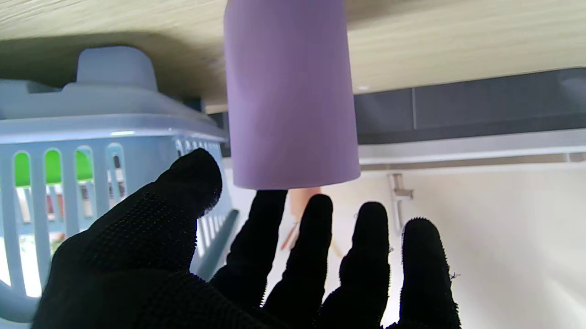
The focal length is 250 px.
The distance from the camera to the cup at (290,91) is 11 cm.
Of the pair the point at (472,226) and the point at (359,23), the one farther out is the point at (472,226).
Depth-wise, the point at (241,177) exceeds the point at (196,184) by 4 cm.
